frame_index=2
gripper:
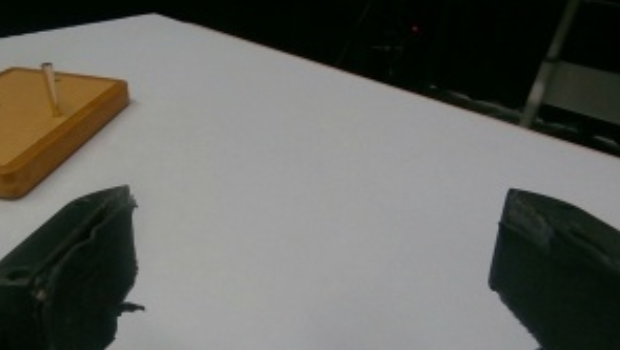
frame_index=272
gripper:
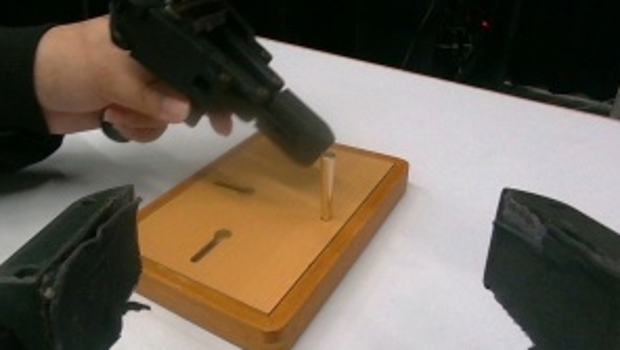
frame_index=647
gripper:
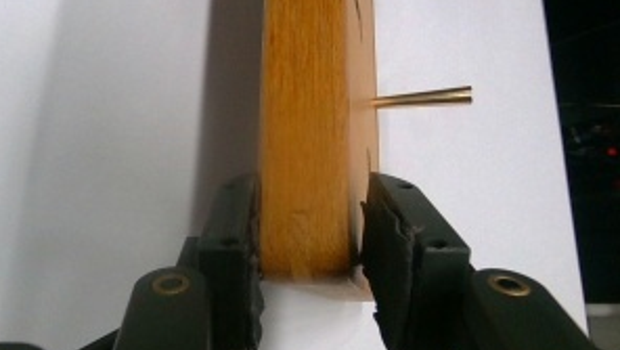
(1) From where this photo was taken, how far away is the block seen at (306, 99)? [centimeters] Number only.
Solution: 9.1
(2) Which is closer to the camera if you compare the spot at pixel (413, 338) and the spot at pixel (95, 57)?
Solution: spot at pixel (413, 338)
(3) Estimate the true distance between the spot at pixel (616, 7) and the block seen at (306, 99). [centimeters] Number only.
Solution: 144.2
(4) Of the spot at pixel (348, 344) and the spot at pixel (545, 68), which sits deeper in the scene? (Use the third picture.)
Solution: spot at pixel (545, 68)
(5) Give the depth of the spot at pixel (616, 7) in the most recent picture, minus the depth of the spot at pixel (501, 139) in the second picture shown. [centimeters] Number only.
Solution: 84.9
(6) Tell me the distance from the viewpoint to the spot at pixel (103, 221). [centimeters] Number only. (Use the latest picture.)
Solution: 13.8
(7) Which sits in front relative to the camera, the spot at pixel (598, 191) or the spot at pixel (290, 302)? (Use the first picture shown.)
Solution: spot at pixel (290, 302)
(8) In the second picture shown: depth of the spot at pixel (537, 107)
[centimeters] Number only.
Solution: 44.7
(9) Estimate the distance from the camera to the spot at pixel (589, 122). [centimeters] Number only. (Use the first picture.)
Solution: 170.8
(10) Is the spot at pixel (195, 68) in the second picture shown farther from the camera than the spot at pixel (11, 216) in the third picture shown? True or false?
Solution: true
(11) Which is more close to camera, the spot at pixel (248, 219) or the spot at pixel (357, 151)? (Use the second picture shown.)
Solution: spot at pixel (248, 219)
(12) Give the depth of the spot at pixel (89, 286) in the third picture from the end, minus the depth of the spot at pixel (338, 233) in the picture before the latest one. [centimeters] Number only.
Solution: -17.5
